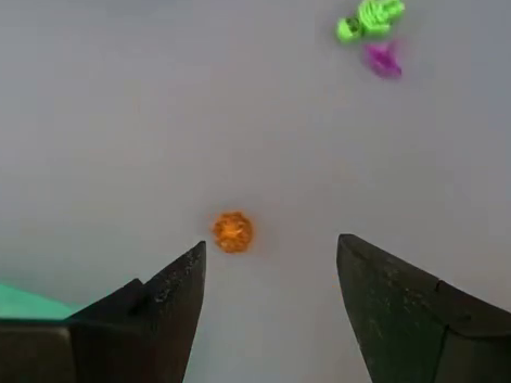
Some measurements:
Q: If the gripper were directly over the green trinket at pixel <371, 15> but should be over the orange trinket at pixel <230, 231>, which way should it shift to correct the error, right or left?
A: Left
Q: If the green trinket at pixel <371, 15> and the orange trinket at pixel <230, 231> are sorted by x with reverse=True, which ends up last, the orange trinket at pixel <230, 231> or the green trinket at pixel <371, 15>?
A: The orange trinket
